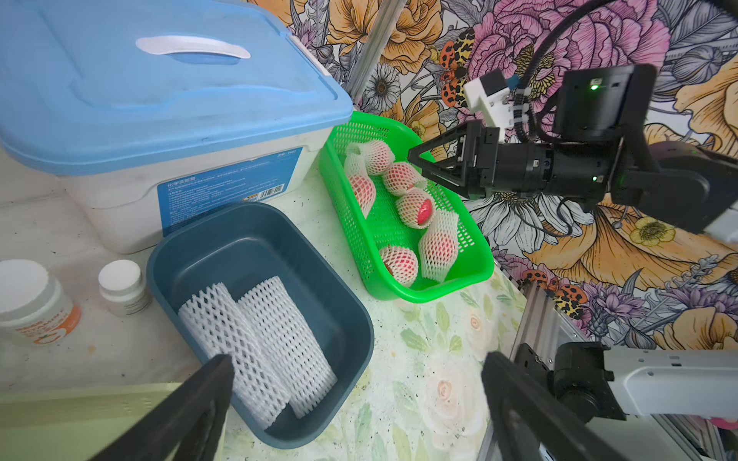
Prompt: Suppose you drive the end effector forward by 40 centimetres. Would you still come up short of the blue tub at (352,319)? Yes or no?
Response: no

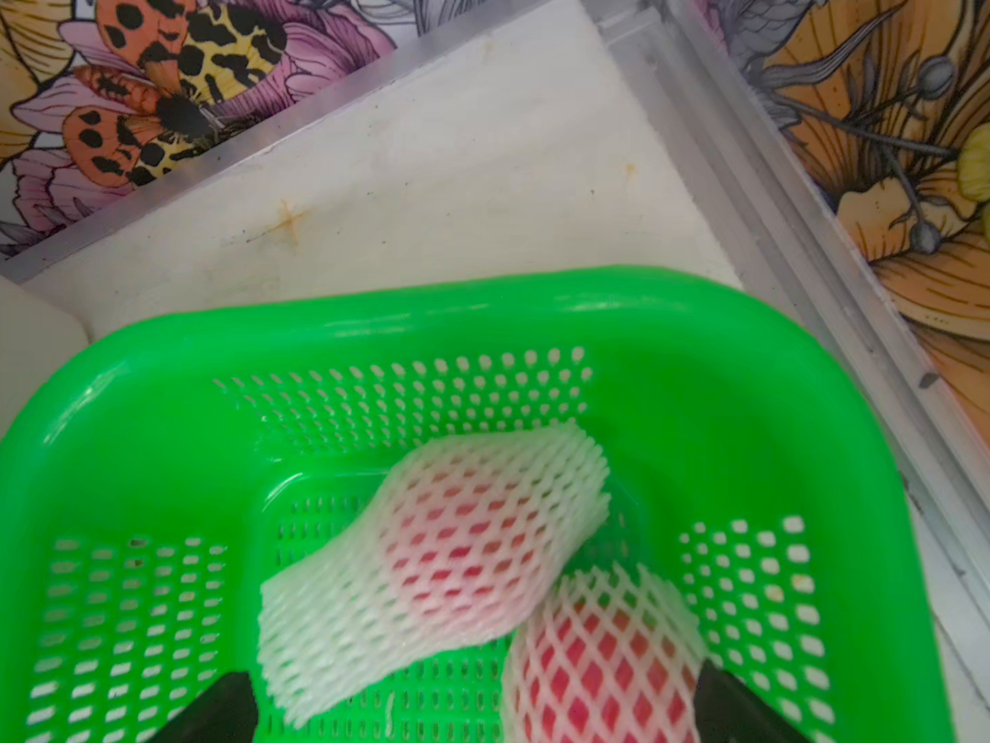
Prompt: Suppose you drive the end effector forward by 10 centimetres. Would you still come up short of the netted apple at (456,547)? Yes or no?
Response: no

